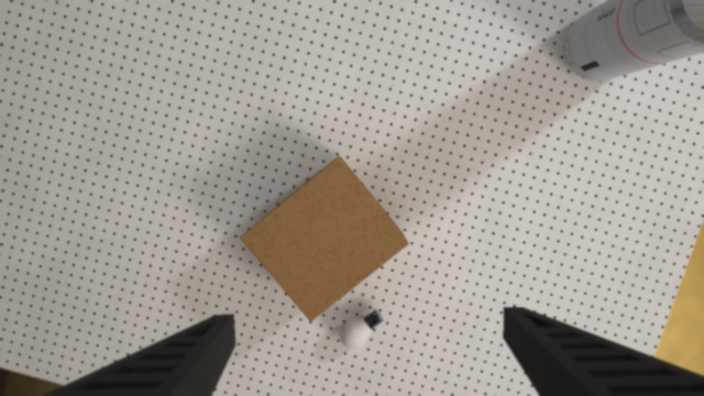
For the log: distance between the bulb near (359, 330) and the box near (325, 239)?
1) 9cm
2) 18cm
1
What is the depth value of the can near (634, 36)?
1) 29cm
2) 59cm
1
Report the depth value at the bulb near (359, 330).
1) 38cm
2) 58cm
1
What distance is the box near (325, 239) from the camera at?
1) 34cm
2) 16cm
1
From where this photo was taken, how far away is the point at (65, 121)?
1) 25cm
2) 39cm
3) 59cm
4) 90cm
2
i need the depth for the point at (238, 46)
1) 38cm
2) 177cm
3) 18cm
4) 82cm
1
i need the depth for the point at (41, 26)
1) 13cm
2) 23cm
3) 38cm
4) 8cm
3
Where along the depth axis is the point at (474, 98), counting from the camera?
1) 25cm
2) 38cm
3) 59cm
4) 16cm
2
